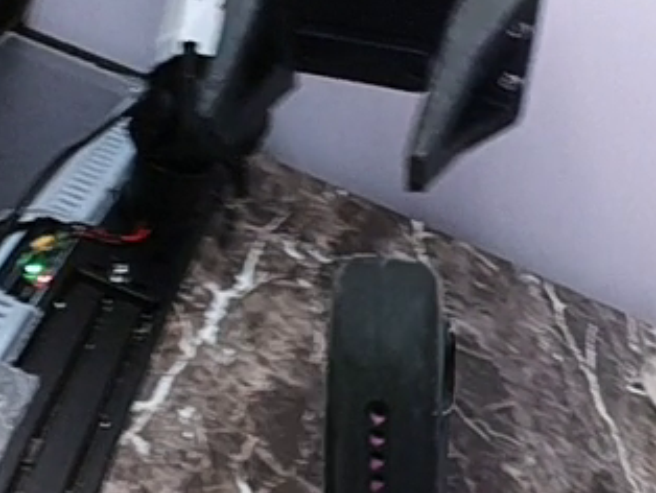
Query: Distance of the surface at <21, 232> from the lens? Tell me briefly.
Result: It's 49.3 centimetres away.
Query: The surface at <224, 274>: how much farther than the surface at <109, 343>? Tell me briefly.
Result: Looks like 10.0 centimetres.
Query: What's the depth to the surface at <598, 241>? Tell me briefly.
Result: Somewhere near 79.3 centimetres.
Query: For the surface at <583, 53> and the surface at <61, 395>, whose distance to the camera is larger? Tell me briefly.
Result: the surface at <583, 53>
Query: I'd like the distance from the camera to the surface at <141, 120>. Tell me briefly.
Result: Its depth is about 49.2 centimetres.
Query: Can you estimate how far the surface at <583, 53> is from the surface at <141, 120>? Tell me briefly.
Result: I get 43.9 centimetres.
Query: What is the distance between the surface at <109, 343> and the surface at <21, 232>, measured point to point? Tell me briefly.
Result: About 11.5 centimetres.
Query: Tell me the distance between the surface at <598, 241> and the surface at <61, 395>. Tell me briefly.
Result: 62.0 centimetres
